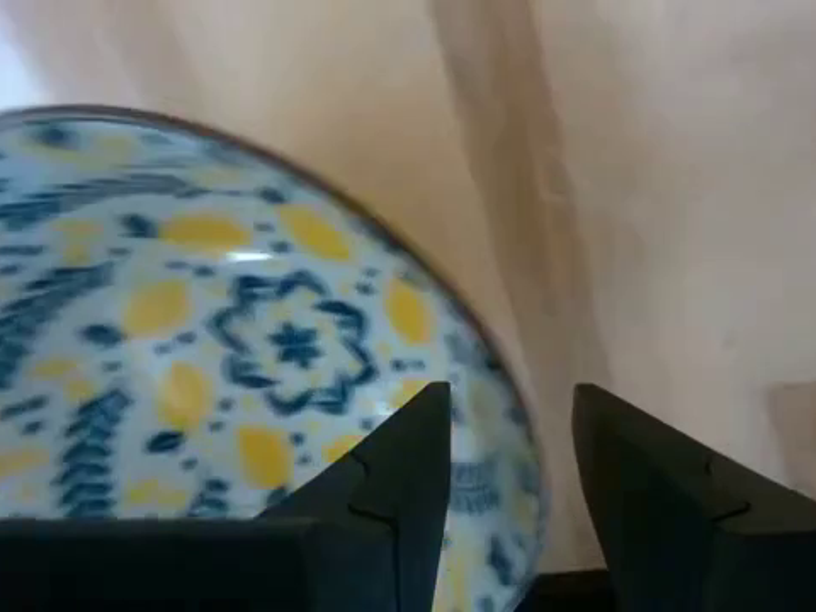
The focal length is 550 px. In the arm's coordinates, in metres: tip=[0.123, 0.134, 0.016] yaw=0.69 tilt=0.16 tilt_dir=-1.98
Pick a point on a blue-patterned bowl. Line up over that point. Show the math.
Blue-patterned bowl: at (182, 323)
Spot straight below the gripper: (521, 335)
Error right in the picture ~ -0.083 m
Error up in the picture ~ 0.001 m
Picture right, in the arm's axes = (cos(yaw), sin(yaw)) = (cos(0.69), sin(0.69)) = (0.771, 0.637)
Picture up, in the arm's axes = (-sin(yaw), cos(yaw)) = (-0.637, 0.771)
Move = error right * picture right + error up * picture up = -0.083 * (0.771, 0.637) + 0.001 * (-0.637, 0.771) = (-0.065, -0.052) m
New position = tip + move = (0.123, 0.134) + (-0.065, -0.052) = (0.058, 0.082) m
Distance to move = sqrt((-0.065)**2 + (-0.052)**2) = 0.083 m
Lined up before moving (within 0.02 m)? 0.083 >= 0.02, so no
